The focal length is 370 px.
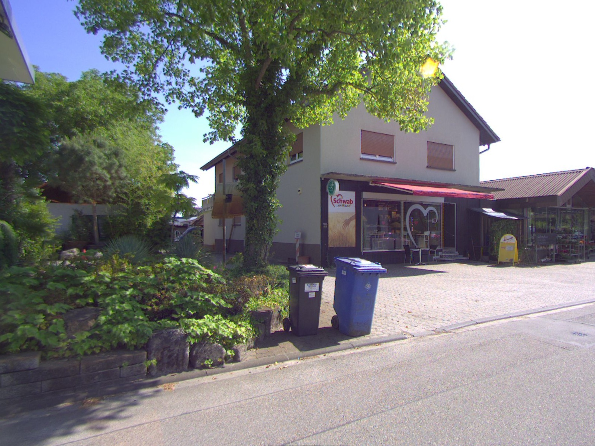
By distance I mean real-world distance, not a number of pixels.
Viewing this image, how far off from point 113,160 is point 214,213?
1080cm

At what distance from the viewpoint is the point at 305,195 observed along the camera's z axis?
1581 centimetres

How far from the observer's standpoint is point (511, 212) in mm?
18776

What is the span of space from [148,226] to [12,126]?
1210cm

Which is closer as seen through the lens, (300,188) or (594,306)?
(594,306)

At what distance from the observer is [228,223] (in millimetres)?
26027

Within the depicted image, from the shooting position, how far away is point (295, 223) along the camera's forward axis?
16.6 metres

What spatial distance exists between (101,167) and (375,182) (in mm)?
12213

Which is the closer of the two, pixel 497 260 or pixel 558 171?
pixel 497 260

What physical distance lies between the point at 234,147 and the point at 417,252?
35.2 feet

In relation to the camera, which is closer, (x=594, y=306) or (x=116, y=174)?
(x=594, y=306)

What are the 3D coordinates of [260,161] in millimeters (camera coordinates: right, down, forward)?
(-830, -1320, 8266)

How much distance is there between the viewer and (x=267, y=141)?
27.3 ft

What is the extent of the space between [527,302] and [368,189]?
8966 millimetres

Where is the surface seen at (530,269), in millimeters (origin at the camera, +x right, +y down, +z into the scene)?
(8949, 1727, 13718)

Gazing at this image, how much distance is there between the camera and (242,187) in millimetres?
8611

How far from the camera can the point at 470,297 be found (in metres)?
8.38

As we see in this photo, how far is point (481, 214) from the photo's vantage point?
2026cm

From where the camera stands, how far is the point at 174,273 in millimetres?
5649

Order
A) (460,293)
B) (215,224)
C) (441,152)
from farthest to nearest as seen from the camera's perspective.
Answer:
(215,224), (441,152), (460,293)

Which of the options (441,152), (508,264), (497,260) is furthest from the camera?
(441,152)

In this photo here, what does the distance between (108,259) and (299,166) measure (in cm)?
1195

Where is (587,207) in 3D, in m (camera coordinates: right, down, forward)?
(21.50, -1.08, 26.32)
